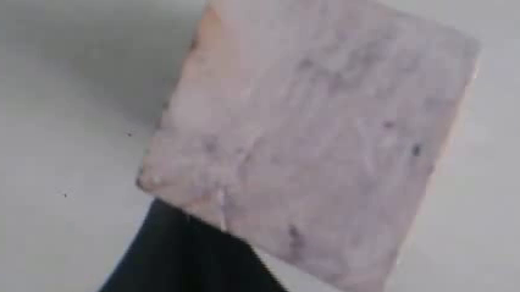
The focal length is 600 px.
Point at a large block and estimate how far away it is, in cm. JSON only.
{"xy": [310, 110], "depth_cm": 8.6}
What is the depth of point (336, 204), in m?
0.083
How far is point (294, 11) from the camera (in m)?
0.089
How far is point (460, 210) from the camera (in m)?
0.283
